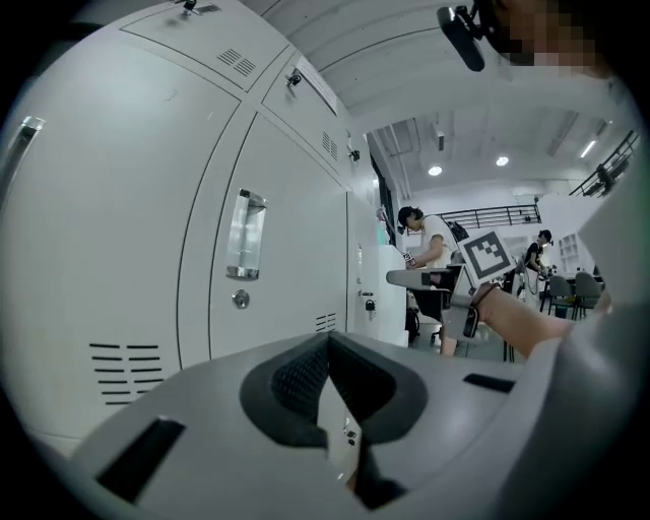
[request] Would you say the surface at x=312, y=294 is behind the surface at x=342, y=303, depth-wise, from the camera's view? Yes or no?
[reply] no
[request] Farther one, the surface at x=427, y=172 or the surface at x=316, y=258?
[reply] the surface at x=427, y=172
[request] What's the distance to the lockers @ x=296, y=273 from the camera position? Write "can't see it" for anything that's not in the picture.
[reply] 0.232 m
